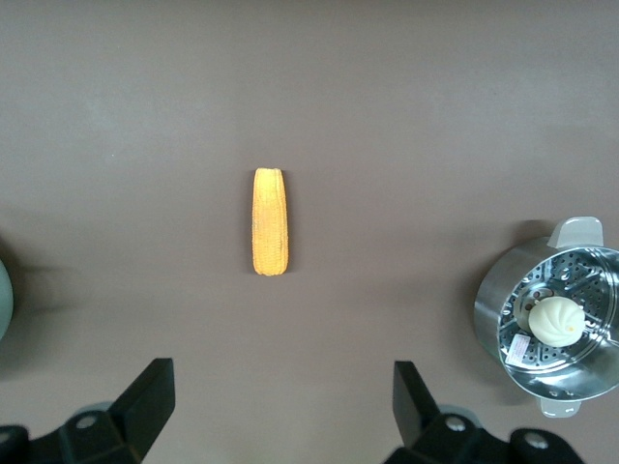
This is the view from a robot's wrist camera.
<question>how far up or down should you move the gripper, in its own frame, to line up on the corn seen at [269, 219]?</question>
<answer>It's 37 mm up.</answer>
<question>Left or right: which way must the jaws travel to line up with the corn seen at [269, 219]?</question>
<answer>Left for the corn seen at [269, 219].</answer>
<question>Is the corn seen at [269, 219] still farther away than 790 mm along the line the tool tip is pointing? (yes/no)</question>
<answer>No</answer>
